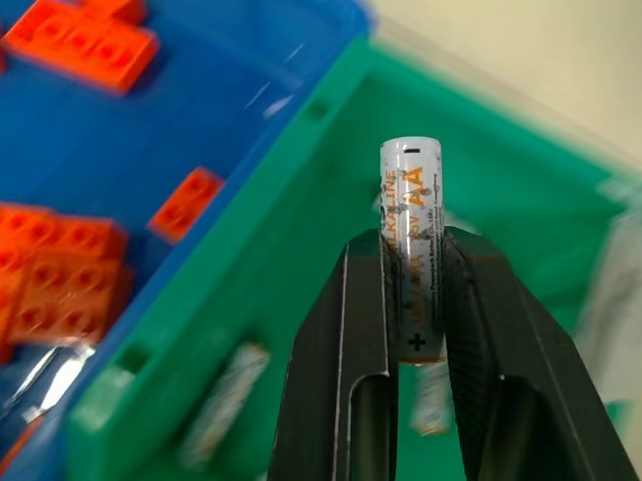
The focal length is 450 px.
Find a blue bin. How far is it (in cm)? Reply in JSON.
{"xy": [225, 84], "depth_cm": 22.8}
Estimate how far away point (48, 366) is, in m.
0.173
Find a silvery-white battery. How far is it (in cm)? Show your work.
Position in the image: (413, 211)
Edges: (411, 137), (415, 363)
Size in the image = sqrt((415 - 411)^2 + (363 - 137)^2) = 226 px
True size: about 4.7 cm
Distance from the camera = focal length * true size / size in the image = 450 * 4.7 / 226 = 9.4 cm
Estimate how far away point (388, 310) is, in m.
0.068
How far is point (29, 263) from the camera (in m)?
0.176
